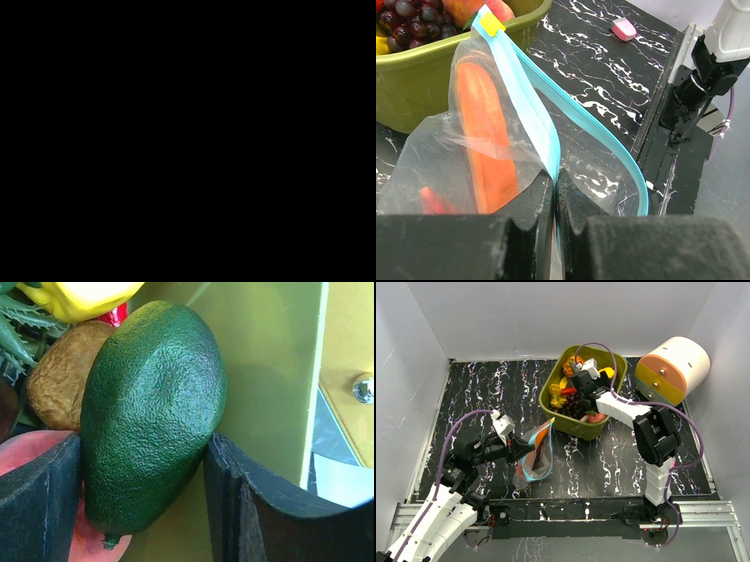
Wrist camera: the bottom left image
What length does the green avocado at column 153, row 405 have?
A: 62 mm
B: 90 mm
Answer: B: 90 mm
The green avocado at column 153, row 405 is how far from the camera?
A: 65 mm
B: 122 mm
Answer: B: 122 mm
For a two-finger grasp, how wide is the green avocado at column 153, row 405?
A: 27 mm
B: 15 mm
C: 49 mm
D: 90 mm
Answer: C: 49 mm
